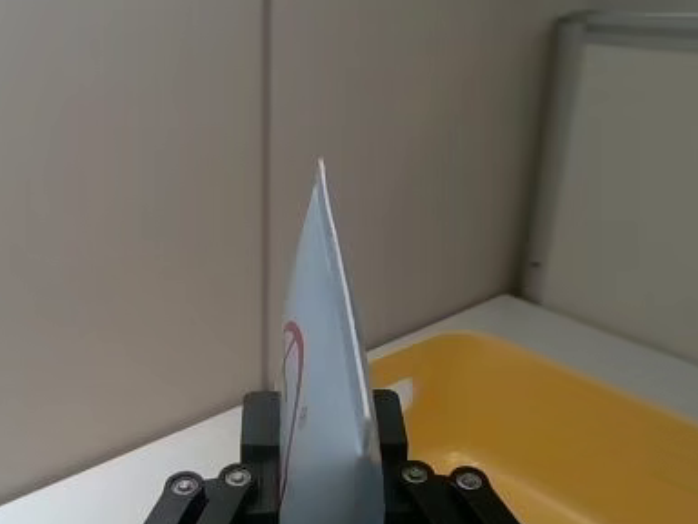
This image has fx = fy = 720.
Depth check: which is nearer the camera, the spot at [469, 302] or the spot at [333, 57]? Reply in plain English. Of the spot at [469, 302] and the spot at [333, 57], nearest the camera position is the spot at [333, 57].
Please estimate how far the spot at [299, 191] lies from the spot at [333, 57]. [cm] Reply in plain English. The 3D distance between the spot at [299, 191] and the spot at [333, 57] comes to 12cm.
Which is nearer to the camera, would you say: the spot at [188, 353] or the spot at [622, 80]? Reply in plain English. Between the spot at [188, 353] and the spot at [622, 80], the one more in the foreground is the spot at [188, 353].
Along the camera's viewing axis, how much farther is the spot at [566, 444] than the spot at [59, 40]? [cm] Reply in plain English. Taking the spot at [59, 40] as the reference, the spot at [566, 444] is farther away by 11cm.
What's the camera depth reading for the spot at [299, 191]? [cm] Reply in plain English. The picture puts the spot at [299, 191] at a depth of 68cm.
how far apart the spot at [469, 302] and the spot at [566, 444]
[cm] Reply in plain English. The distance of the spot at [469, 302] from the spot at [566, 444] is about 44cm.
